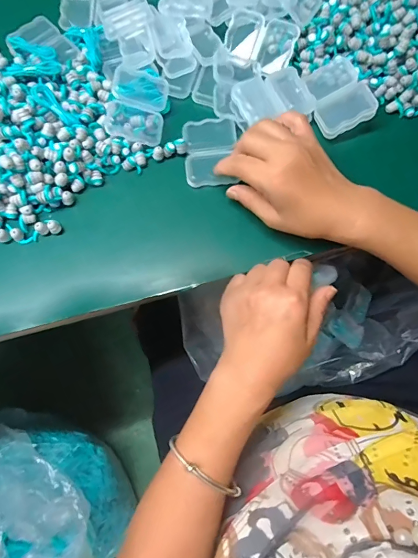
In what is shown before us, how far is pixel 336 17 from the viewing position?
39.1 cm

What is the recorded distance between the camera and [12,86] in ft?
1.185

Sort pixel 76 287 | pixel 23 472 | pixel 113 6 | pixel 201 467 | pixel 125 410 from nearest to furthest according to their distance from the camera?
pixel 201 467 < pixel 76 287 < pixel 113 6 < pixel 23 472 < pixel 125 410

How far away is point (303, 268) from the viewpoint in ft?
1.057

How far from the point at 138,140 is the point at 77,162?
65 mm

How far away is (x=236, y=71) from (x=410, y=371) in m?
0.426

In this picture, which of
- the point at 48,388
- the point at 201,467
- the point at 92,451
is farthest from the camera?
the point at 48,388

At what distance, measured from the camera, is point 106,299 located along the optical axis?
0.347 m

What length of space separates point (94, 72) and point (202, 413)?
357mm

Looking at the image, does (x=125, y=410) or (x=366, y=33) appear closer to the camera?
(x=366, y=33)

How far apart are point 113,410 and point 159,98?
851 mm

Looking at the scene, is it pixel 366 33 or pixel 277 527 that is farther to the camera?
pixel 366 33

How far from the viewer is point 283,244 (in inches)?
14.09

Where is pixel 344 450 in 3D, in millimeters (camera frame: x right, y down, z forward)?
(114, 144, 312)

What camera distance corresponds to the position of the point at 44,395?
110.0 cm

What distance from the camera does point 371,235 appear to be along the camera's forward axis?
0.310m

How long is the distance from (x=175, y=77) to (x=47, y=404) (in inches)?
40.02

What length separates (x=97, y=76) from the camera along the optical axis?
38.8 centimetres

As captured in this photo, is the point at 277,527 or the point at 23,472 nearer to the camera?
the point at 277,527

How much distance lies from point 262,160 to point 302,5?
22.7 centimetres

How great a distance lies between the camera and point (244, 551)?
260 mm

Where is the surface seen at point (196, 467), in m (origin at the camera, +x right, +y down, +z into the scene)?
(-0.010, 0.147, 0.290)

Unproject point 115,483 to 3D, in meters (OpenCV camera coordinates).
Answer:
(-0.202, 0.442, 0.798)
